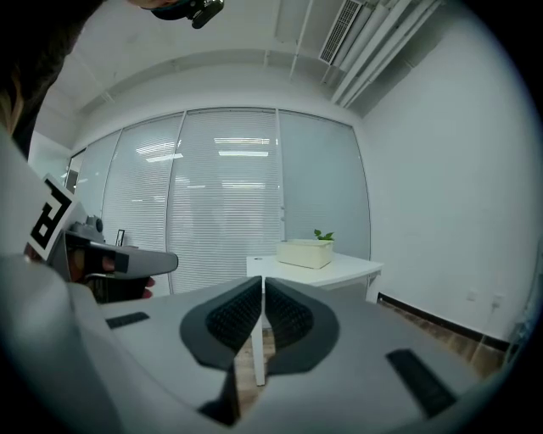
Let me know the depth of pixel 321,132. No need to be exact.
133 cm
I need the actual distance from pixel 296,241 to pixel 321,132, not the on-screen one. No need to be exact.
132 cm
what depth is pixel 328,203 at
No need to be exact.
125 cm
